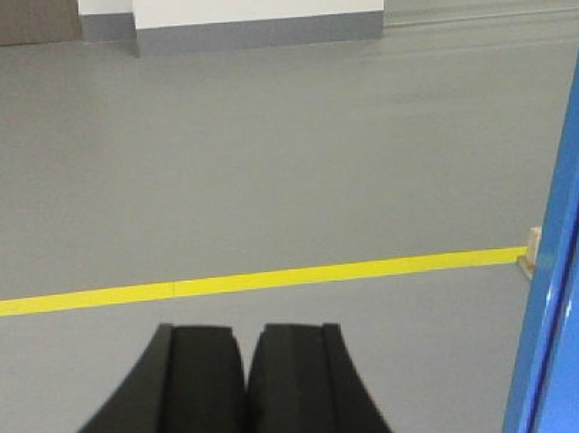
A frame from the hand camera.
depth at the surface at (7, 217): 1.81m.
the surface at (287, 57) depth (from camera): 2.66m.
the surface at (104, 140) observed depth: 2.15m.
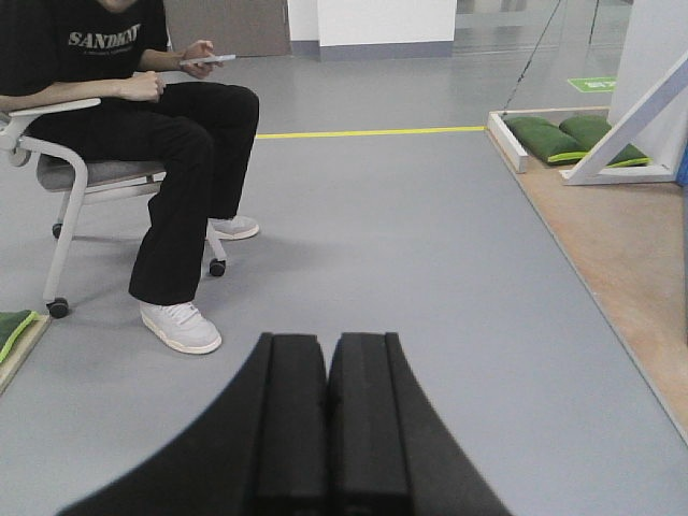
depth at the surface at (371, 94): 3.25m.
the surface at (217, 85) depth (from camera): 1.58m.
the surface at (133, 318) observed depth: 1.54m.
